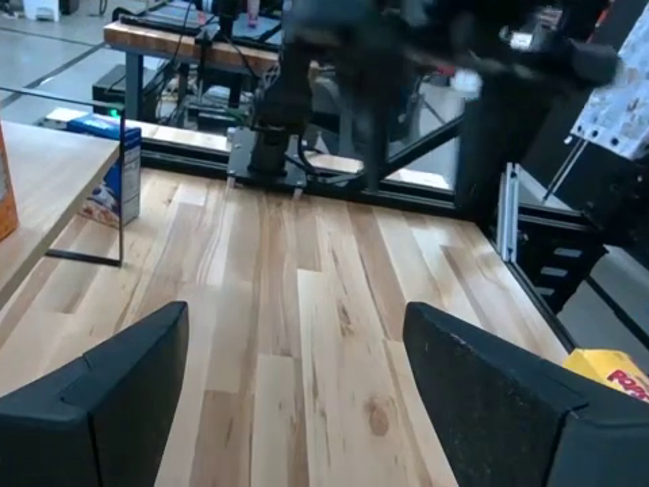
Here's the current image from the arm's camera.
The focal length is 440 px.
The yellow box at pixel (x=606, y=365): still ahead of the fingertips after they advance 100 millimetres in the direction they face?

yes

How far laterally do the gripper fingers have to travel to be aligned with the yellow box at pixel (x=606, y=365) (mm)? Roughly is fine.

227 millimetres right

